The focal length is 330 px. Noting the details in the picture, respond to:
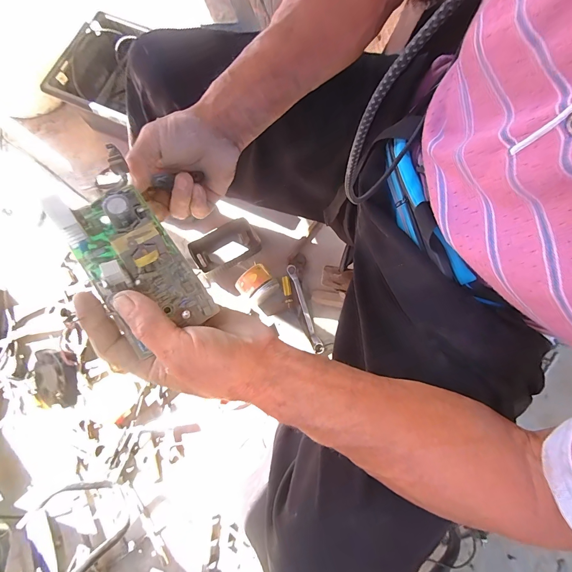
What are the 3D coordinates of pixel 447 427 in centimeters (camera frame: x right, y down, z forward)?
(12.3, 10.8, 24.7)

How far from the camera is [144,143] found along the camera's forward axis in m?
0.302

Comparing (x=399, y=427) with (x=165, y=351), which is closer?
(x=165, y=351)

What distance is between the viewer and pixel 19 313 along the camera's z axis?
80.7 centimetres

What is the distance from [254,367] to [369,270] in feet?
0.843

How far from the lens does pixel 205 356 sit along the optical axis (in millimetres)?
219

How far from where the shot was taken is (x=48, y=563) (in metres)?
0.538

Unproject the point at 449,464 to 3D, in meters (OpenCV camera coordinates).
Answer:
(0.118, 0.129, 0.234)

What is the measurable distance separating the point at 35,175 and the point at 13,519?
828 mm

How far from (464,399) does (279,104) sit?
33.8cm

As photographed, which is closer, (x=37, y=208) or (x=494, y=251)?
(x=494, y=251)

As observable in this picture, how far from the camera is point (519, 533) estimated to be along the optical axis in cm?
23.3

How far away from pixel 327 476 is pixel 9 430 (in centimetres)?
85.0

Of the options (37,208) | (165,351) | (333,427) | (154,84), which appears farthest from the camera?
(37,208)

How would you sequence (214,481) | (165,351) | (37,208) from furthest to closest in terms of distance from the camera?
(37,208), (214,481), (165,351)

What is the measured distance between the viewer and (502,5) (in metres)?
0.210

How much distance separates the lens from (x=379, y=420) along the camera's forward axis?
24.5cm

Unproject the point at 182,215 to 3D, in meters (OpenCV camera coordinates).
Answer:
(-0.115, -0.078, 0.360)

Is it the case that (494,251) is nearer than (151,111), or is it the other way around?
(494,251)

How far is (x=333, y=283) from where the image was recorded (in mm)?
542

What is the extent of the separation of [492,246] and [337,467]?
0.223m

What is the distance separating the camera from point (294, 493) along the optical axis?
0.295 metres

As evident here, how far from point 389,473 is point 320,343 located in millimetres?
525
